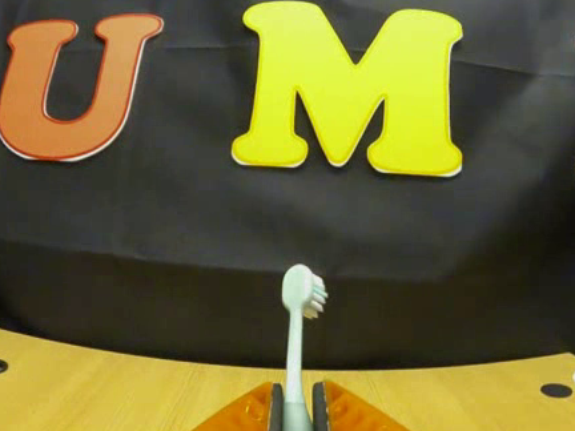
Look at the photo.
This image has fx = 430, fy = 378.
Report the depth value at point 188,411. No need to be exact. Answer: 430 millimetres.
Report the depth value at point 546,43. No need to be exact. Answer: 565 millimetres.
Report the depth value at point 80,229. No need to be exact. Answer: 572 millimetres.
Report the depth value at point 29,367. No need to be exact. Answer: 466 millimetres.
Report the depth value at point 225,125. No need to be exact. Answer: 576 millimetres.
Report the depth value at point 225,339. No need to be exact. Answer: 574 millimetres.
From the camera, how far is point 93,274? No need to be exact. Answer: 572 millimetres.
